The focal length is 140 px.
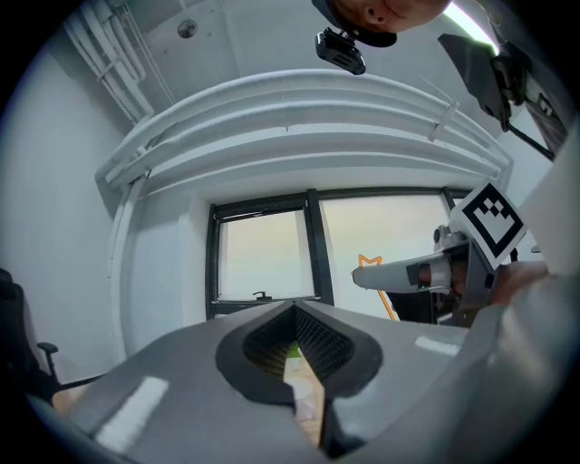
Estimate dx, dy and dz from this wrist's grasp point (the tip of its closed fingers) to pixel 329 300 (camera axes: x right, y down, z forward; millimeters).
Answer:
(245, 397, 724)

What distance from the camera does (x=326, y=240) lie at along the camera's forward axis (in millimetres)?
1010

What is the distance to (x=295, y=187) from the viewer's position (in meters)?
1.026

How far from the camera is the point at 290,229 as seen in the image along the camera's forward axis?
1043 mm

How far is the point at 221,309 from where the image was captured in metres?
0.868

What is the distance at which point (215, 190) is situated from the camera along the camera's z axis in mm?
943

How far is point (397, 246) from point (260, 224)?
1134mm

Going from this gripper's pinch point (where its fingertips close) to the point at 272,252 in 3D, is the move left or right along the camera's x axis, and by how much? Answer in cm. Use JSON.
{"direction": "left", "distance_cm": 14.9}

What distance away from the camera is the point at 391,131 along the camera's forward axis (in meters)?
0.726

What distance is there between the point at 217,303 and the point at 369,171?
1468 mm

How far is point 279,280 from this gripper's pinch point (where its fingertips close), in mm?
893

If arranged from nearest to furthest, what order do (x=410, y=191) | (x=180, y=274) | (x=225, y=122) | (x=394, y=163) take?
(x=225, y=122) → (x=180, y=274) → (x=394, y=163) → (x=410, y=191)

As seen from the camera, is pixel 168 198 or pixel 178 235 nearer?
pixel 178 235

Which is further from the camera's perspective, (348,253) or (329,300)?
(348,253)

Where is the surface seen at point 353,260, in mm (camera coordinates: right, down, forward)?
(467, 209, 957)

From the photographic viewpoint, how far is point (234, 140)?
2.598 feet

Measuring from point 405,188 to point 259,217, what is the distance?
4.562 feet

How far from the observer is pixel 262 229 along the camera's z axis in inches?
41.74

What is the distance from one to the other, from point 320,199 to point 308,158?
13.93 inches

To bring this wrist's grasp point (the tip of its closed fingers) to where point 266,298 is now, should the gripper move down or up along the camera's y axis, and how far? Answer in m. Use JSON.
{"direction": "down", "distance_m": 0.417}

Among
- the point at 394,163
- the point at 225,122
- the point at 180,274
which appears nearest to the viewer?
the point at 225,122

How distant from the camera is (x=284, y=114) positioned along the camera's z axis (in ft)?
2.064

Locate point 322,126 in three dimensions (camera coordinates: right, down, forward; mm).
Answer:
(197, -678, 732)

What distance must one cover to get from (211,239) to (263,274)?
0.508m

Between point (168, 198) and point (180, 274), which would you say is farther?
point (168, 198)

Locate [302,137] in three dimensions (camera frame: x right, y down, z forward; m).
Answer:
(0.075, -0.650, 0.819)

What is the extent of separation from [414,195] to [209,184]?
72.48 inches
